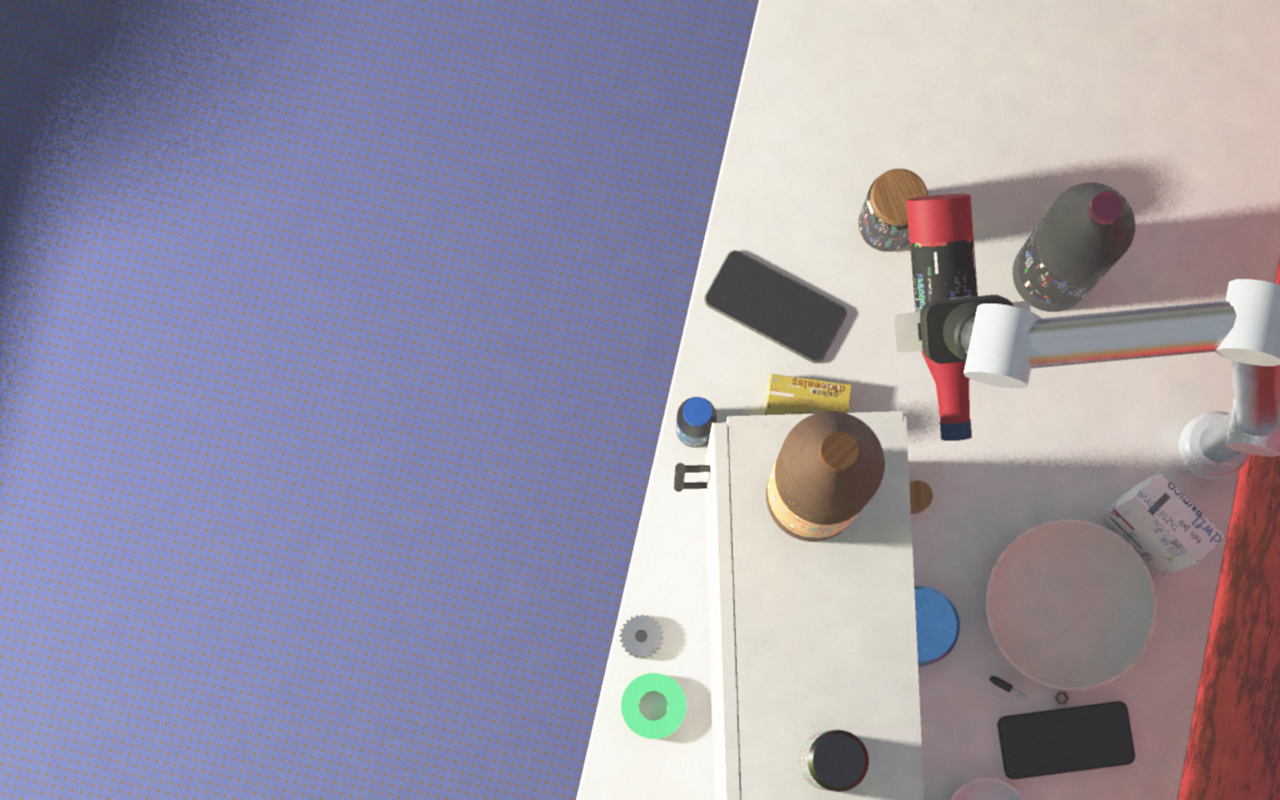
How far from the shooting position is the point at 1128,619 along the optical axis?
2461mm

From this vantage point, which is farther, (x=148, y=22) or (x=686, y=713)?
(x=148, y=22)

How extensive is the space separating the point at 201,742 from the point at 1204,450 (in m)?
1.595

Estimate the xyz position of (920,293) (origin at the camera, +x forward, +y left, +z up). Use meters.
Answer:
(2.151, -0.264, 0.100)

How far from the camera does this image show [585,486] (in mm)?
3402

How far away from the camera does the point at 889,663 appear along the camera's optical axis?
2113mm

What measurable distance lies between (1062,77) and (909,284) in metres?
0.296

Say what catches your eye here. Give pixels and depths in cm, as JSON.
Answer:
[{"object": "plug", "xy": [1005, 685], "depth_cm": 245.7}, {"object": "gear", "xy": [641, 626], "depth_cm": 246.3}]

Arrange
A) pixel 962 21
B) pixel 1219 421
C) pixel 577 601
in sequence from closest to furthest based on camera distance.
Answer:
pixel 1219 421
pixel 962 21
pixel 577 601

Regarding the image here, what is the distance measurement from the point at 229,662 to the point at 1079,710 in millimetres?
1409

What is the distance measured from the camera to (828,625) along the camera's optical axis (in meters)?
2.119

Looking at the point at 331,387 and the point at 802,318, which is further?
the point at 331,387

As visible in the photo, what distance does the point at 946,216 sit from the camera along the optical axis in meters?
2.126

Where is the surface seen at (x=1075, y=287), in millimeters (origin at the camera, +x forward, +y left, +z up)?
(2398, -456, 118)

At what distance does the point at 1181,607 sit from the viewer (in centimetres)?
247.9

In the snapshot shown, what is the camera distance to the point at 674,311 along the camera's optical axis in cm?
344.2

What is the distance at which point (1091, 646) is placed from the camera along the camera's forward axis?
2467 mm

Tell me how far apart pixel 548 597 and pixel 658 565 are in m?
0.908
